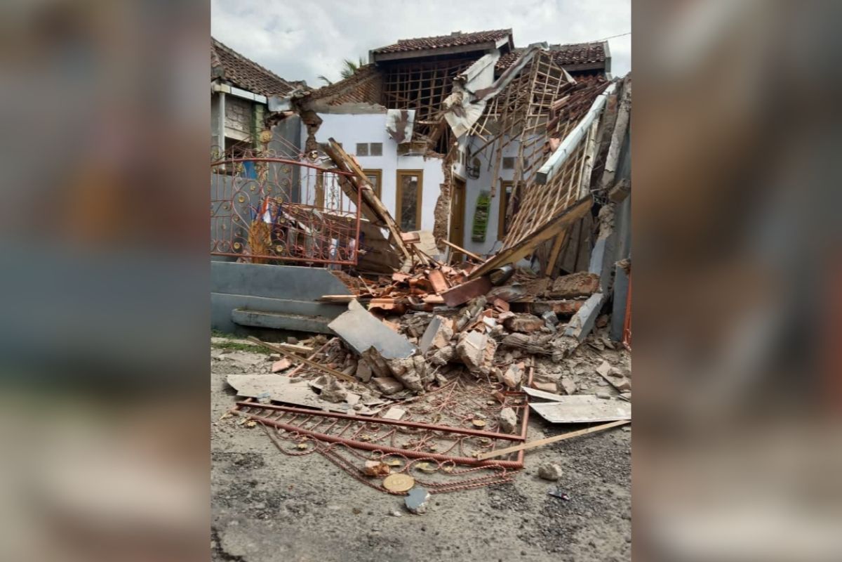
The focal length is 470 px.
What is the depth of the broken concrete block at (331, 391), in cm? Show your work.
Edges: (319, 394), (347, 394)
True size ≈ 32.9 cm
Size in the image = 347 − 319 = 28 px
Distance from the camera = focal length × true size ÷ size in the image = 470 × 32.9 ÷ 28 = 552.2 cm
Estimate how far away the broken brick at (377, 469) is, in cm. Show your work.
Edges: (361, 468), (389, 471)
True size ≈ 23.7 cm
Size in the image = √((389 − 361)² + (471 − 468)²) = 28 px
Distance from the camera = focal length × true size ÷ size in the image = 470 × 23.7 ÷ 28 = 397.8 cm
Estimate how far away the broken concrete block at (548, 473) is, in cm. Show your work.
Edges: (537, 472), (563, 472)
True size ≈ 21.6 cm
Size in the image = 563 − 537 = 26 px
Distance from the camera = focal length × true size ÷ size in the image = 470 × 21.6 ÷ 26 = 390.5 cm
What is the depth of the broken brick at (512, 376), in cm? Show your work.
Edges: (513, 363), (513, 388)
True size ≈ 32.0 cm
Size in the image = 388 − 363 = 25 px
Distance from the camera = focal length × true size ÷ size in the image = 470 × 32.0 ÷ 25 = 601.6 cm
